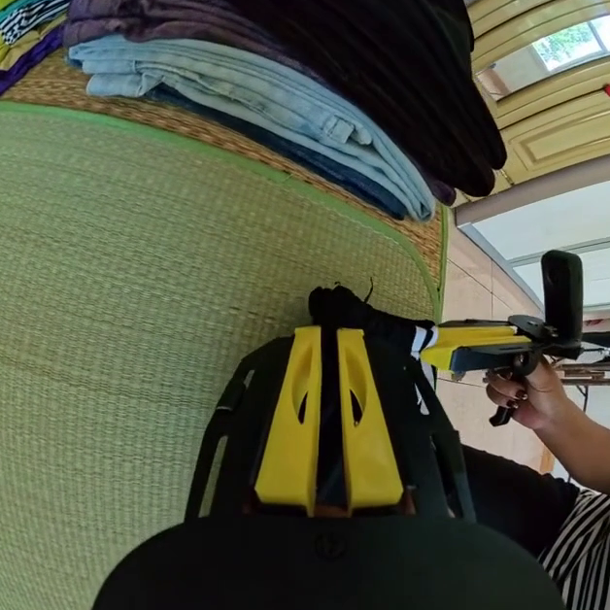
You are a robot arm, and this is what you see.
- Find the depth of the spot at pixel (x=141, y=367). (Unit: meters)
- approx. 0.201 meters
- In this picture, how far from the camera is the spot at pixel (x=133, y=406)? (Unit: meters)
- approx. 0.191 meters
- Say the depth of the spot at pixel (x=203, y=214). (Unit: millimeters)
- approx. 248 millimeters
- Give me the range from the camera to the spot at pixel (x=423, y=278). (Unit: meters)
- approx. 0.366 meters
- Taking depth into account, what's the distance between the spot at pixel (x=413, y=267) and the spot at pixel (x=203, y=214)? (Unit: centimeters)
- approx. 27.2 centimeters
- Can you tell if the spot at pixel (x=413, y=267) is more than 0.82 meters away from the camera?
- no
